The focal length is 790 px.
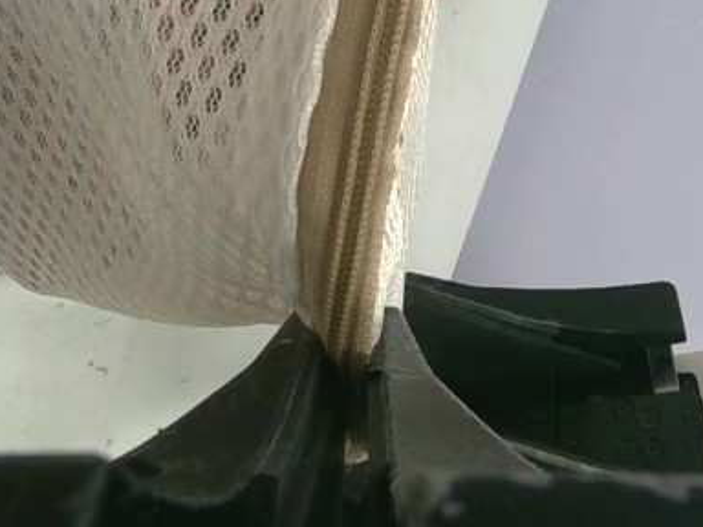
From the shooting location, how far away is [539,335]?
27.5 centimetres

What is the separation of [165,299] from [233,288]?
0.071 ft

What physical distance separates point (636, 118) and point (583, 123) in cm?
5.0

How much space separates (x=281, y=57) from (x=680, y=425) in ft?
0.69

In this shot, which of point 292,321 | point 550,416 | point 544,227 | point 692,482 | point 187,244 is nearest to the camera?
point 692,482

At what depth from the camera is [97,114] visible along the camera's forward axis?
14.5 cm

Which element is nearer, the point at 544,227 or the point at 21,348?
the point at 21,348

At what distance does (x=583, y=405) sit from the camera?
285mm

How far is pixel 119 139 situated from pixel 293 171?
0.04 m

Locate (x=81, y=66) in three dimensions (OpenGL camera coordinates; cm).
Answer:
(-4.8, 3.5, -14.2)

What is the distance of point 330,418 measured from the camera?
0.11 metres

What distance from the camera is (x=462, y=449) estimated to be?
0.08m

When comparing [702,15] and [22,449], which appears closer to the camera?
[22,449]

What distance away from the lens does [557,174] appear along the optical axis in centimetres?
77.2

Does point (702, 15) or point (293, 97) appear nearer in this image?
point (293, 97)

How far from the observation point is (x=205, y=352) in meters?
0.41

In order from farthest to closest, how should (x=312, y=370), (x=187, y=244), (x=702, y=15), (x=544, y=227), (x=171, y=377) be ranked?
(x=544, y=227) → (x=702, y=15) → (x=171, y=377) → (x=187, y=244) → (x=312, y=370)

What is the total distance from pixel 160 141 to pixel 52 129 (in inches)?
1.11

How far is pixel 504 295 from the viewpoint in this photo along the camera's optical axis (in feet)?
0.90

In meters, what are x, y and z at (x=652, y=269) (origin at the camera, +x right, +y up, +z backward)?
(0.287, -0.006, -0.744)

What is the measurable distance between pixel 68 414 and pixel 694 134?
0.61 meters

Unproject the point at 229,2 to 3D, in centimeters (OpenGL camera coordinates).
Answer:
(-2.0, 4.2, -12.7)

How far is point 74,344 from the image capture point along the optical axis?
31.3 centimetres
